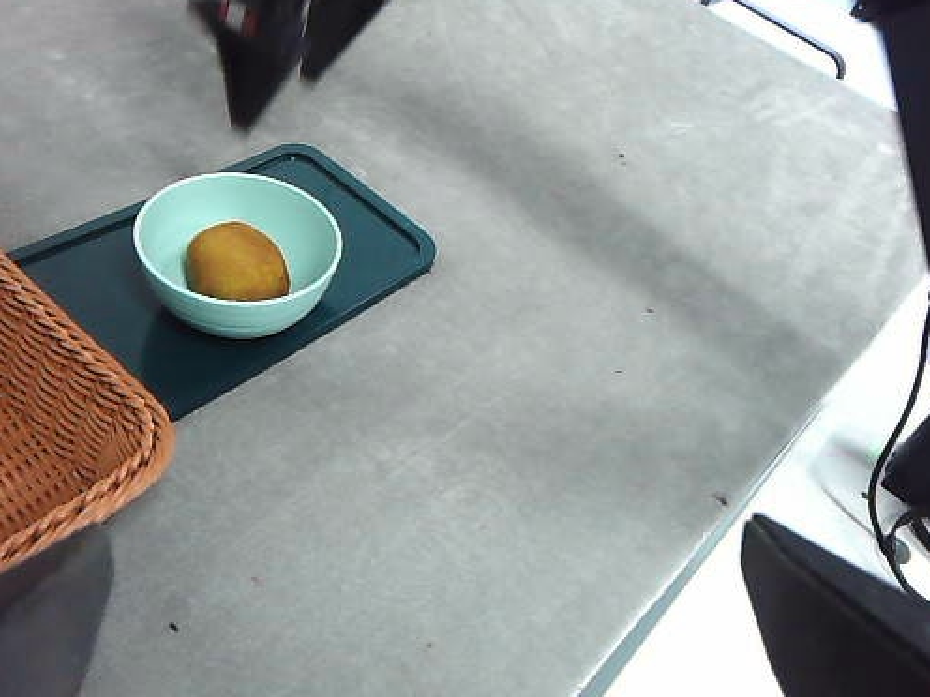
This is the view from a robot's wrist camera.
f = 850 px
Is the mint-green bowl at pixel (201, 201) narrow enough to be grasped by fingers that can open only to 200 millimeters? Yes
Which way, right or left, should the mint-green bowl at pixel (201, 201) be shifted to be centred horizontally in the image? Right
